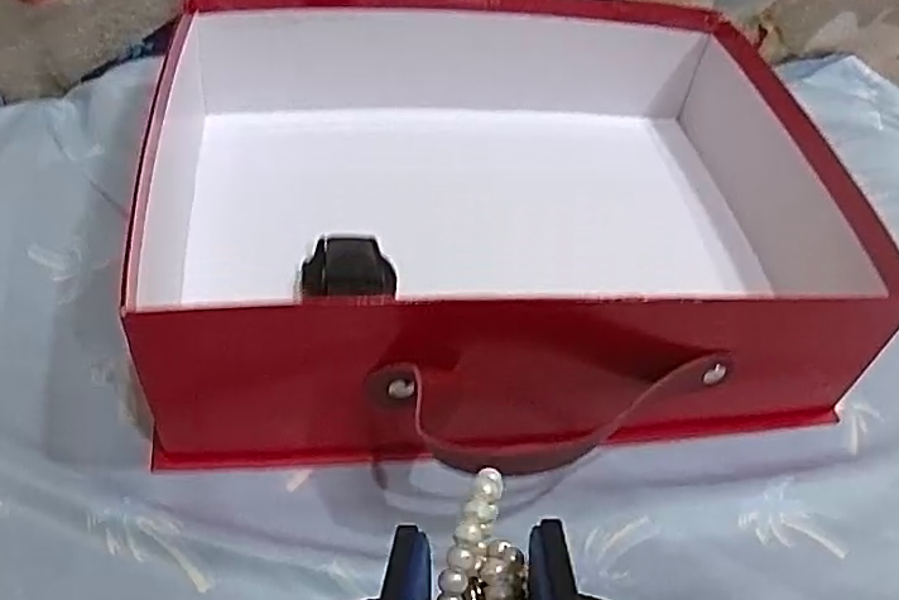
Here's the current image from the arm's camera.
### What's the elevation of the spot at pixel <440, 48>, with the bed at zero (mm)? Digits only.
75

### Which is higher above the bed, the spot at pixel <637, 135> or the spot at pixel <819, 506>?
spot at pixel <637, 135>

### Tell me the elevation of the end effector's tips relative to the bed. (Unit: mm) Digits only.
138

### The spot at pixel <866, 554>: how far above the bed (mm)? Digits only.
0

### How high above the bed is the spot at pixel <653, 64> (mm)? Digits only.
77

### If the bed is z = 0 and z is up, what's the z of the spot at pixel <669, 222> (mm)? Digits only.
19

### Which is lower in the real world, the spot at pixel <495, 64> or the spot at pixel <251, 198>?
spot at pixel <251, 198>

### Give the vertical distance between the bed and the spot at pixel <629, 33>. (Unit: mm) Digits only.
97

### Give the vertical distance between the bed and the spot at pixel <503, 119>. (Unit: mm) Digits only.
30

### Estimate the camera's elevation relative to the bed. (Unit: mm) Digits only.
252

